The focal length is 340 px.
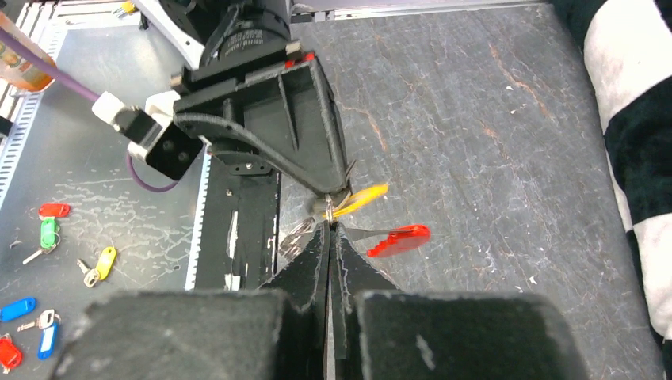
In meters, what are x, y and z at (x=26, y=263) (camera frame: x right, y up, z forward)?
(-0.471, -0.111, 0.520)

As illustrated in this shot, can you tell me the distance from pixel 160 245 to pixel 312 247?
480 mm

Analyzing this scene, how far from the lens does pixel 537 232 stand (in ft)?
1.570

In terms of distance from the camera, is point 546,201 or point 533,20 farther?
point 533,20

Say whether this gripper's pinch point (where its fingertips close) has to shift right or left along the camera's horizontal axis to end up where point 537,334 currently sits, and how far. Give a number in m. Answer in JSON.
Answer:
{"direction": "right", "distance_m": 0.020}

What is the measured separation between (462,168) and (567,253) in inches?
7.17

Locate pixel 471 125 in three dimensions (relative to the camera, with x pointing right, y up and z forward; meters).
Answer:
(0.221, 0.106, 0.549)

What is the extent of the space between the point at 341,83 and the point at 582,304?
0.484 meters

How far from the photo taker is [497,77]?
0.578 metres

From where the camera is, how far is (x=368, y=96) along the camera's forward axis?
585mm

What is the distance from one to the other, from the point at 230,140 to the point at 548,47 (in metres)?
0.608

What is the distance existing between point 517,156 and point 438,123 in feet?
0.427

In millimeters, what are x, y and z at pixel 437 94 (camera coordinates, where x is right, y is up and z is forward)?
(173, 163, 576)

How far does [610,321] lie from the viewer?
430 millimetres

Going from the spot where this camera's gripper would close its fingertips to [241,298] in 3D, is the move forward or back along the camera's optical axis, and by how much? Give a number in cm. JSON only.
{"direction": "back", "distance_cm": 11.6}

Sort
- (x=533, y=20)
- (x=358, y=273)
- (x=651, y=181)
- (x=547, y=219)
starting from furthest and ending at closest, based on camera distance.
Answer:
(x=533, y=20) > (x=547, y=219) > (x=651, y=181) > (x=358, y=273)

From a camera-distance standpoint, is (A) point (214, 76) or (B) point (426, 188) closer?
(A) point (214, 76)

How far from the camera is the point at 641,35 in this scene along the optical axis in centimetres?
41.6

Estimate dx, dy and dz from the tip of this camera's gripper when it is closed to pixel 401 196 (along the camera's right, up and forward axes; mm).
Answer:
(102, 8, 365)

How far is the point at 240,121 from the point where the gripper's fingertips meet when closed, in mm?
107

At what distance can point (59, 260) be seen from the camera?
51.7cm

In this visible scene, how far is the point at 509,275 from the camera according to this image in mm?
461

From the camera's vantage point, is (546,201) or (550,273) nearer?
(550,273)

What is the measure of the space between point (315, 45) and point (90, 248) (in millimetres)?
507

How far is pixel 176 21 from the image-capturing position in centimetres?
32.3

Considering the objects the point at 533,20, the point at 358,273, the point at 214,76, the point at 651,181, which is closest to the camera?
the point at 358,273

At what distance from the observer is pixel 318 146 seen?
199mm
